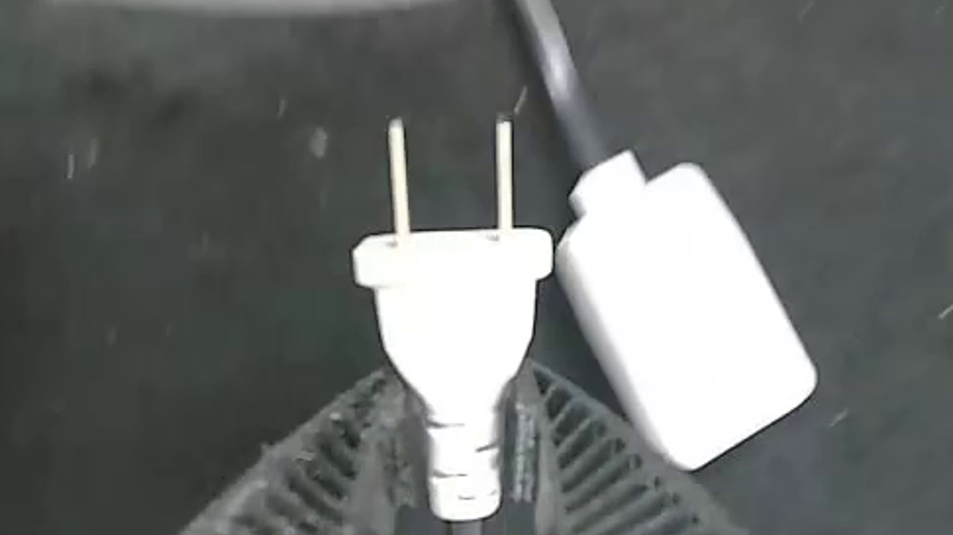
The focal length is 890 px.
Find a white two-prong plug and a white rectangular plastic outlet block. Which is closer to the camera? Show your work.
White two-prong plug: at (453, 289), depth ≈ 11.0 cm
White rectangular plastic outlet block: at (681, 316), depth ≈ 16.1 cm
Depths: 11.0 < 16.1
Closer: white two-prong plug
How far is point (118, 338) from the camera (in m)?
0.161
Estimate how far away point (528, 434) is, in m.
0.113
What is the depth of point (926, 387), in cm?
19.1
